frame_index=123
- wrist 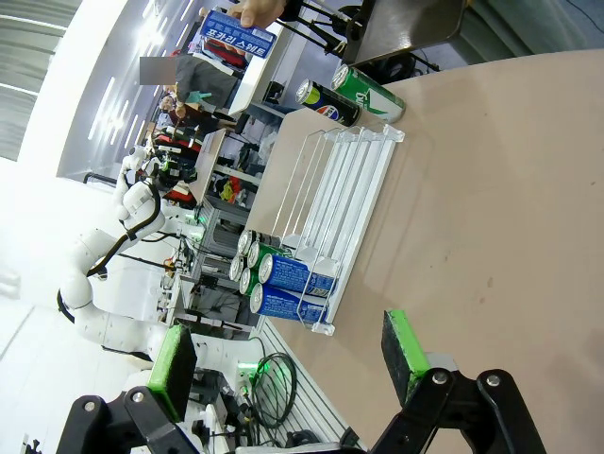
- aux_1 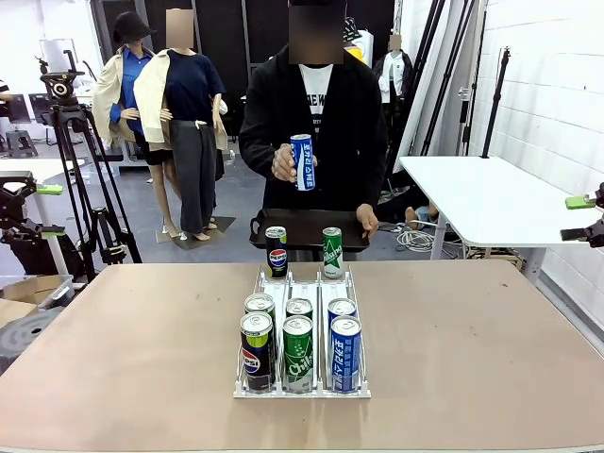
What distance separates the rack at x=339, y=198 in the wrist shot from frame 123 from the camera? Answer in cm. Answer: 68.4 centimeters from the camera.
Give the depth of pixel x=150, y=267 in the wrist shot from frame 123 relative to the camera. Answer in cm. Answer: Pixel x=150, y=267 in the wrist shot from frame 123 sits about 294.9 centimeters away.
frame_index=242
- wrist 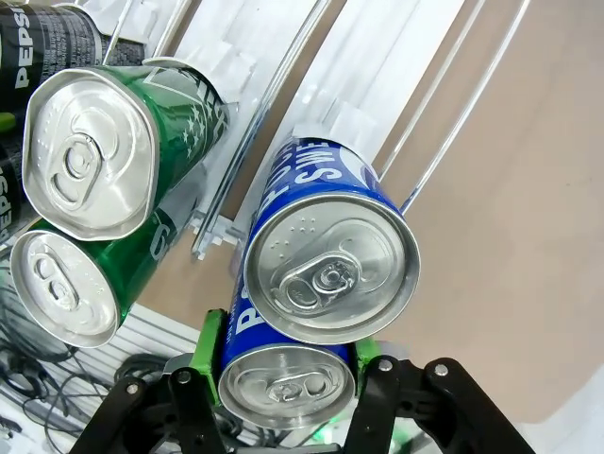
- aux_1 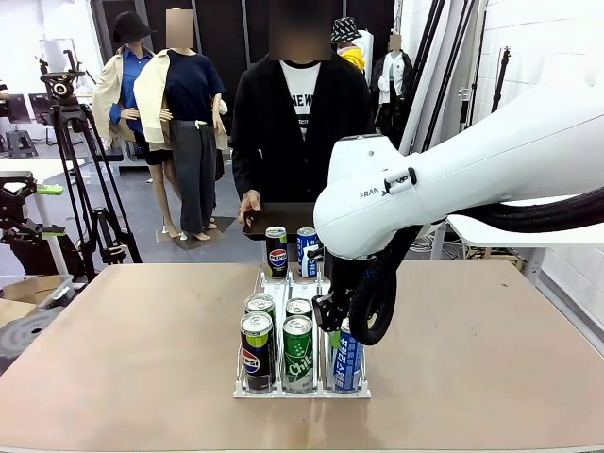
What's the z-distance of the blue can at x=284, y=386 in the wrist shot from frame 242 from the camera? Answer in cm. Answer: Somewhere near 11.3 centimeters.
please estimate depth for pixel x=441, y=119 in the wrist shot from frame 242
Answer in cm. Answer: Approximately 21.2 centimeters.
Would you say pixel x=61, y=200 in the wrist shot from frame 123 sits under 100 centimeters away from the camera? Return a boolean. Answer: False
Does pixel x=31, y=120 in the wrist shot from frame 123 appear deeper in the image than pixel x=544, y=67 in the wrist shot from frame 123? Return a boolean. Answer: True
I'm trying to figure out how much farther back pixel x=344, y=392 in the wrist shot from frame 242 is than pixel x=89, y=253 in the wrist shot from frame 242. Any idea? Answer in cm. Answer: Pixel x=344, y=392 in the wrist shot from frame 242 is farther by 2.2 centimeters.
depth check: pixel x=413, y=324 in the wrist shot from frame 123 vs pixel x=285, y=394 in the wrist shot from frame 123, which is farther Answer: Pixel x=285, y=394 in the wrist shot from frame 123 is further.
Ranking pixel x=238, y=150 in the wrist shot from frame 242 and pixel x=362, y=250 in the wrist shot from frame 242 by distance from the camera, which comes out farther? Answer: Pixel x=238, y=150 in the wrist shot from frame 242, it's more distant.
